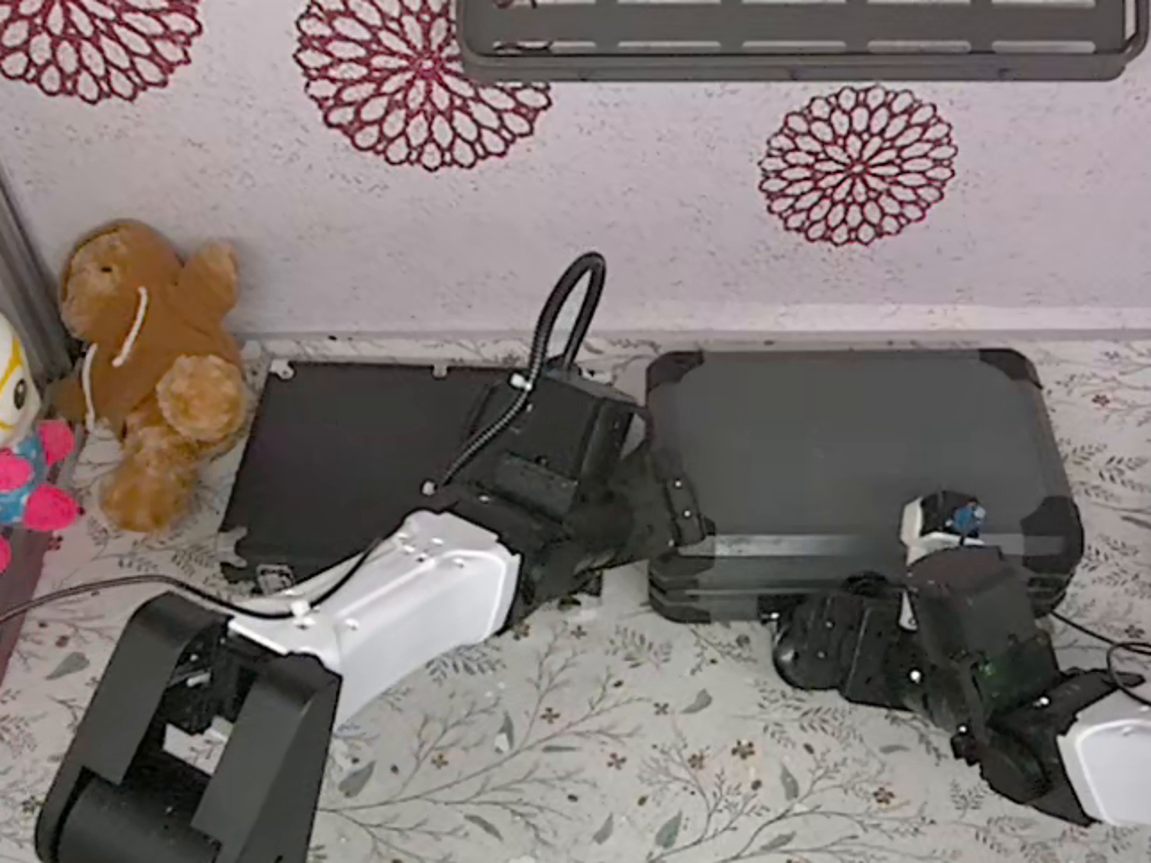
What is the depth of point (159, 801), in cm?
52.9
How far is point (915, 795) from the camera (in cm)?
95.4
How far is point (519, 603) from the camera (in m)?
0.720
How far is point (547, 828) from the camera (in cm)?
93.7
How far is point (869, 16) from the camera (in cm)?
95.6
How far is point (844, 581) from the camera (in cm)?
99.8
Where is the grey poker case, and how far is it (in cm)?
(806, 469), 100.8 cm
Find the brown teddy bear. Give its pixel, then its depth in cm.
(159, 385), 100.6 cm
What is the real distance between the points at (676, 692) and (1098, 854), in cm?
31.8
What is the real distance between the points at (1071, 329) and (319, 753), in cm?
95.8
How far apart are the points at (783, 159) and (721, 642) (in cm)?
42.0
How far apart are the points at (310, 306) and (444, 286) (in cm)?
12.8
